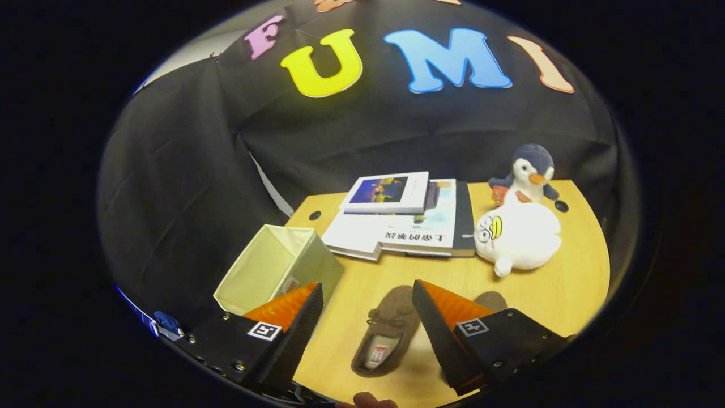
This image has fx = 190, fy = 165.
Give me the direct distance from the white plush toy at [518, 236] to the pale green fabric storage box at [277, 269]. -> In the real scene, the white plush toy at [518, 236] and the pale green fabric storage box at [277, 269] are separated by 595 mm, point to point.
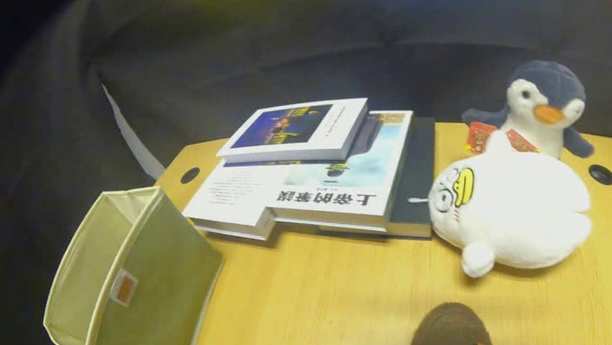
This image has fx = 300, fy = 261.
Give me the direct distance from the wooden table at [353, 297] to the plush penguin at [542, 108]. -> In the real scene, the wooden table at [353, 297] and the plush penguin at [542, 108] are separated by 352 mm, point to point.
